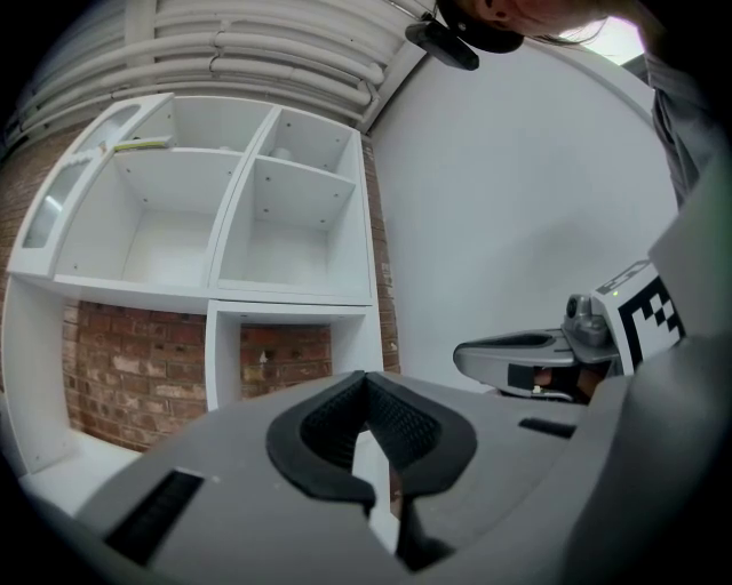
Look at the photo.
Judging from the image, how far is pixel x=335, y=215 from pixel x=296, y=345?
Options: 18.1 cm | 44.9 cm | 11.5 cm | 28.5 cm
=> 44.9 cm
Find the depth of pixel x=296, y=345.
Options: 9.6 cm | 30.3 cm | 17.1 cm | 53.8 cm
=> 53.8 cm
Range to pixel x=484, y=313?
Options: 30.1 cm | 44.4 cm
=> 44.4 cm
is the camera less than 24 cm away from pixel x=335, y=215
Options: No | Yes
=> No
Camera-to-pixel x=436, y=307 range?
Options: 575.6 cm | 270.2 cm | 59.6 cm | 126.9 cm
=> 59.6 cm
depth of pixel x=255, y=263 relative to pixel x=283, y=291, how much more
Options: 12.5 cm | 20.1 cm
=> 20.1 cm
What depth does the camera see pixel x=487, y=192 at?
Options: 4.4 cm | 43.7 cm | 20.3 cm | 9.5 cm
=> 43.7 cm
